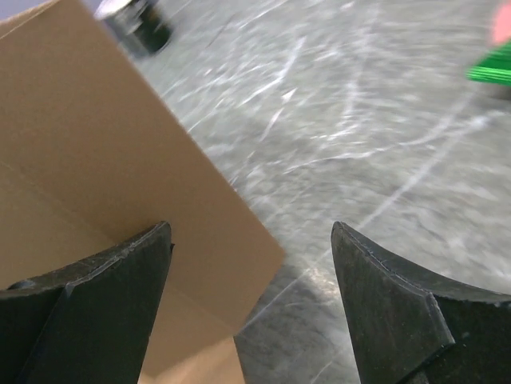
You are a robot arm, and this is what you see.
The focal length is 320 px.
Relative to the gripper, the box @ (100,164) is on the left.
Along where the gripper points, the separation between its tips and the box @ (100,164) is 1.0 cm.
